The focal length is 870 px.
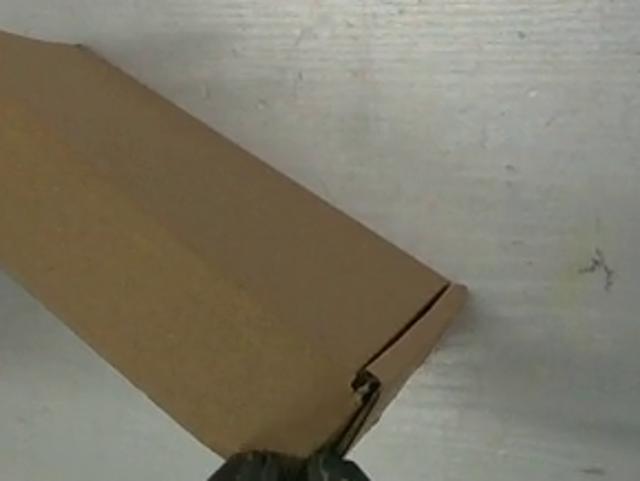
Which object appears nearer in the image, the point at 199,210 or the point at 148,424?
the point at 199,210

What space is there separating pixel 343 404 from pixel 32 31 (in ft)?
0.543

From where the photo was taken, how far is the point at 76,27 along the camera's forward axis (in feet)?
0.802

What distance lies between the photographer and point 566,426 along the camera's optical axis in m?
0.219

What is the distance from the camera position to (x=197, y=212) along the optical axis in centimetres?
16.7

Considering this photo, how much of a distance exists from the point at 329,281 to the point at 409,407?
7.0cm

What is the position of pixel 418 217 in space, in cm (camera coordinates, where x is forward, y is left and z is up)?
(22.2, -2.5, 0.6)

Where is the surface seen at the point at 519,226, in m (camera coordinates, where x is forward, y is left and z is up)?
(0.214, -0.048, 0.004)

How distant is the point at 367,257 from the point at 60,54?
0.094m

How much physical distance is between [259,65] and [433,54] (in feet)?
0.154

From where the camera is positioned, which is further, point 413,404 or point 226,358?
point 413,404

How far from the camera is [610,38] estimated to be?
0.657 ft

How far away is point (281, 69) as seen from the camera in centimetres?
22.7

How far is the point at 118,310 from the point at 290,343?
0.030 meters

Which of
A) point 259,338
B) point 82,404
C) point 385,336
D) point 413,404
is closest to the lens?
point 259,338

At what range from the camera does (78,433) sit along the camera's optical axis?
0.266 meters

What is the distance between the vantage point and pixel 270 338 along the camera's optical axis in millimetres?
144

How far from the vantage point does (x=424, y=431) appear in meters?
0.231

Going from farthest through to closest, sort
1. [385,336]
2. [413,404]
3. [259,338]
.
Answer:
[413,404], [385,336], [259,338]

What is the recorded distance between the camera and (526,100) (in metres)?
0.209

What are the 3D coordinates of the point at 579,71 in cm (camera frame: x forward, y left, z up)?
(20.4, -6.1, 4.0)

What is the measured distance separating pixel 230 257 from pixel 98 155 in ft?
0.107

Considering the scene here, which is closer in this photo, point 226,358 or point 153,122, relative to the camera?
point 226,358
